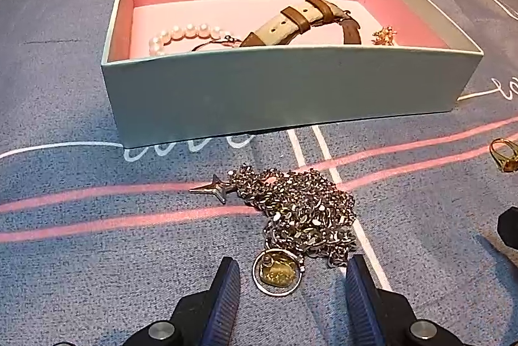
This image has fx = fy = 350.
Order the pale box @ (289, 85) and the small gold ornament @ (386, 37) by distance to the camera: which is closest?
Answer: The pale box.
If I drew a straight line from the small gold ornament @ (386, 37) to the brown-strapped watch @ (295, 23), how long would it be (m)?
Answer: 0.126m.
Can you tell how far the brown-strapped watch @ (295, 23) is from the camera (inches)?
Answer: 5.7in.
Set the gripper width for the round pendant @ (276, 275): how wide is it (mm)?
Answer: 19mm.
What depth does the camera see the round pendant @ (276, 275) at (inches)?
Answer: 5.0in.
